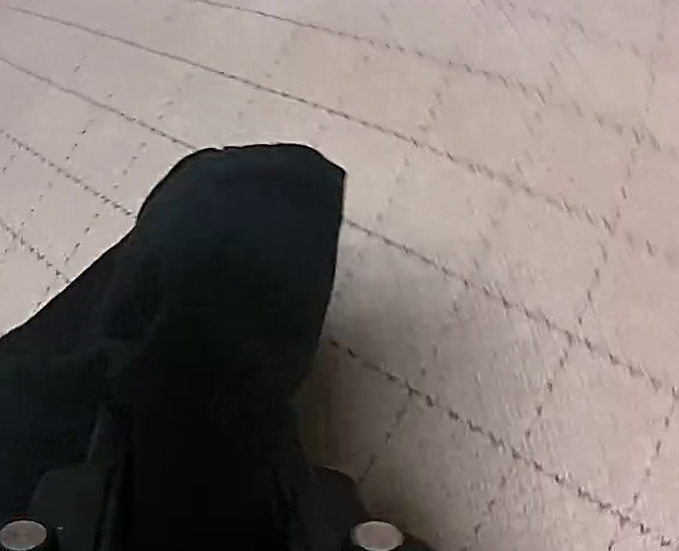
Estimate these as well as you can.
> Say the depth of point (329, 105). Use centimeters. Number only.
21.1
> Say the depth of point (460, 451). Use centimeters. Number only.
15.4
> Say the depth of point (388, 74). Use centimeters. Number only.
21.0
